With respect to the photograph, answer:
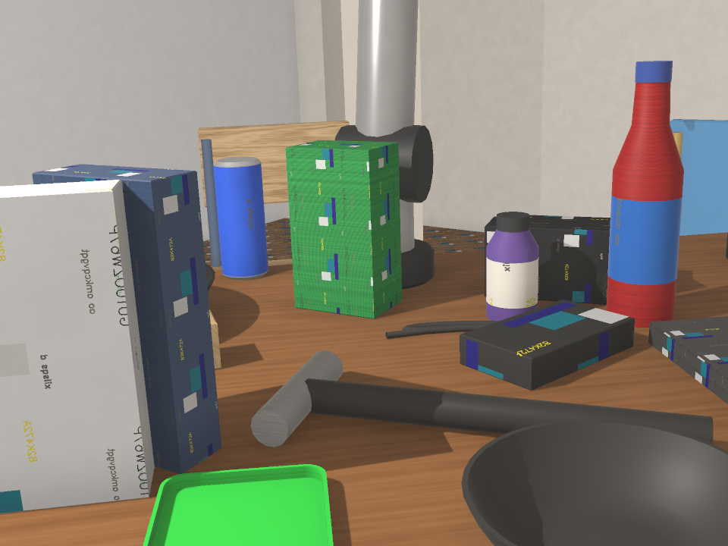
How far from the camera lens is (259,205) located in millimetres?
927

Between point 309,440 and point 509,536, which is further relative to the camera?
point 309,440

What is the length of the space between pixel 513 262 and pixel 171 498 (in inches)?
15.32

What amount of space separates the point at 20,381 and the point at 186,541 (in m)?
0.13

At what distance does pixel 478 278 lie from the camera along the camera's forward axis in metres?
0.91

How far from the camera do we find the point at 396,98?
0.86m

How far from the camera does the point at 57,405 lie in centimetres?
46.7

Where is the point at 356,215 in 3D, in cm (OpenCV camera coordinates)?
(-0.7, -5.3, 77.1)

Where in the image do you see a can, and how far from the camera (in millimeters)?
[241,218], 916 millimeters

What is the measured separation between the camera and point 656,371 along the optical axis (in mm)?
647

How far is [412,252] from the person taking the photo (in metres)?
0.89

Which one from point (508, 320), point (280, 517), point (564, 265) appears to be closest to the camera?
point (280, 517)

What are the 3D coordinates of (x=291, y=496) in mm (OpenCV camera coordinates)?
(-42, 130, 481)

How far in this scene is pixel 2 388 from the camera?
46.0cm

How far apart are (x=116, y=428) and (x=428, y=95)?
4.37m

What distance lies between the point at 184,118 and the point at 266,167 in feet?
7.63

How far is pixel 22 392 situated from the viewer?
1.516 feet

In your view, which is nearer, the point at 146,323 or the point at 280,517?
the point at 280,517
